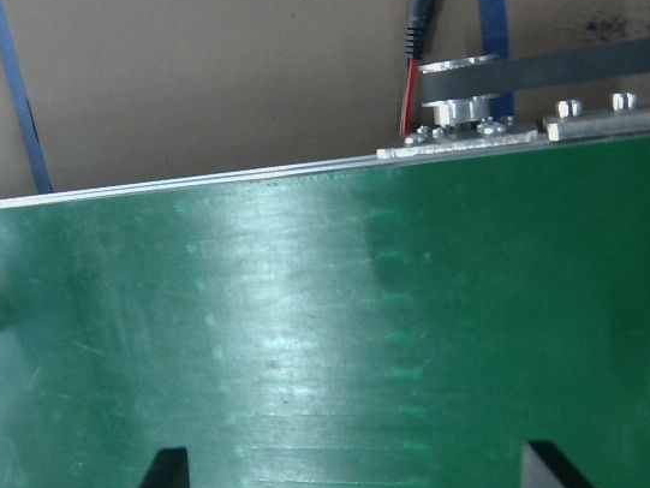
**For pixel 625,206 and pixel 550,95, whose distance to the camera is larger?**
pixel 550,95

**For pixel 552,325 and pixel 186,174, whose distance to the camera is larger?**
pixel 186,174

**For pixel 213,434 and pixel 300,239, whose distance to the camera is larger?**
pixel 213,434

**How far into the scene is pixel 221,101, counting from the camera? Measure in centimetres.**
about 26 cm

**Pixel 221,101 is how far from pixel 550,95? Measure in centimetres.**
about 15 cm

**Tell me how far it is between pixel 552,325 and pixel 625,206. Measure in centimetres.**
about 4 cm

